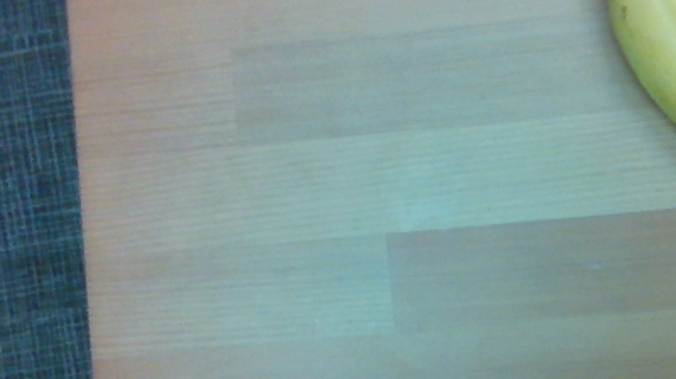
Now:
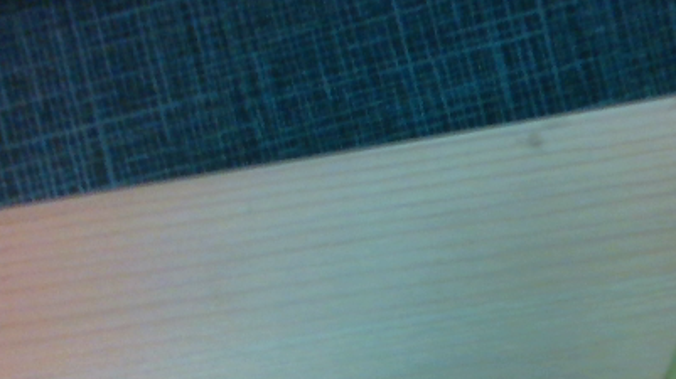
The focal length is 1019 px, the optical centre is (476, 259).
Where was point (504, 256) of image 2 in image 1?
out of view
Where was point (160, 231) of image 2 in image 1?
out of view
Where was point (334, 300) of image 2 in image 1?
out of view
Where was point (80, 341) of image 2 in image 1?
out of view
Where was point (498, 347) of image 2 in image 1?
out of view
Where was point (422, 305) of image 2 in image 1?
out of view
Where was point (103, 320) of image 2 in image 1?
out of view
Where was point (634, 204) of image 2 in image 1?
out of view
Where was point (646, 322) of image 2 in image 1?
out of view
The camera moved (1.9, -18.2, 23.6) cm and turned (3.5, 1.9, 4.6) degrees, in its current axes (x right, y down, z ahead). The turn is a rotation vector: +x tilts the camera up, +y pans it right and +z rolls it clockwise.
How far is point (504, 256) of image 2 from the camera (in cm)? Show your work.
Same point in image 1: out of view, so can't triangulate
Estimated depth ≈ 22.4 cm
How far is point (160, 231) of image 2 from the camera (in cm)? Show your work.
Same point in image 1: out of view, so can't triangulate
Estimated depth ≈ 22.4 cm
